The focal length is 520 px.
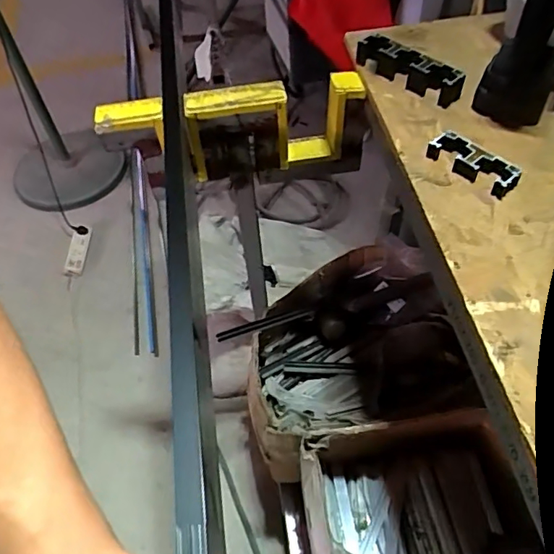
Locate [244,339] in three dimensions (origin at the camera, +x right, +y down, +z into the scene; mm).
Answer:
(-83, 158, 1323)

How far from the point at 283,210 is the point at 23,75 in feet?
3.396

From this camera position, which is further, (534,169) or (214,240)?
(214,240)

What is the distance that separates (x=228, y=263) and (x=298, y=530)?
632mm

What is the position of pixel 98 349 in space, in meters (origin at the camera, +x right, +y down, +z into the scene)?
(-0.517, 0.211, 1.518)

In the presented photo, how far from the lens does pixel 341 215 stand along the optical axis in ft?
5.716

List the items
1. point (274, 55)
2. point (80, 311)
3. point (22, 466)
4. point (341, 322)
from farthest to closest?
point (274, 55) > point (80, 311) > point (341, 322) > point (22, 466)

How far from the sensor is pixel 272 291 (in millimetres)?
1294

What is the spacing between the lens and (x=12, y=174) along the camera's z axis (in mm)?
2043

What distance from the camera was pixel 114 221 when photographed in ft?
6.155

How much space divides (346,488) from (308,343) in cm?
28.9

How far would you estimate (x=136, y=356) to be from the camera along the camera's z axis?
1503 mm

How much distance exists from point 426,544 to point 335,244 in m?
0.756

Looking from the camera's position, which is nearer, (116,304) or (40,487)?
(40,487)

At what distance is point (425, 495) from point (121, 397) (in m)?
0.863

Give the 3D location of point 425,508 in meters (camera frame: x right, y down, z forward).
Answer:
(0.249, 0.387, 0.876)

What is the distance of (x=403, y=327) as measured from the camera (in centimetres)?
105.8

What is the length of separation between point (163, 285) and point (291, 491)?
2.689 feet

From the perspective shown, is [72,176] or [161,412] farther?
[72,176]

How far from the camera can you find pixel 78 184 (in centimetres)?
195.6

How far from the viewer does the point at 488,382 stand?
16.75 inches

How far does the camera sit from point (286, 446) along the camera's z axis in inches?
35.68

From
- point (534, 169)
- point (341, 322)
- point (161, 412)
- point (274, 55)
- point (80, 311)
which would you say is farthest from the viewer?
point (274, 55)
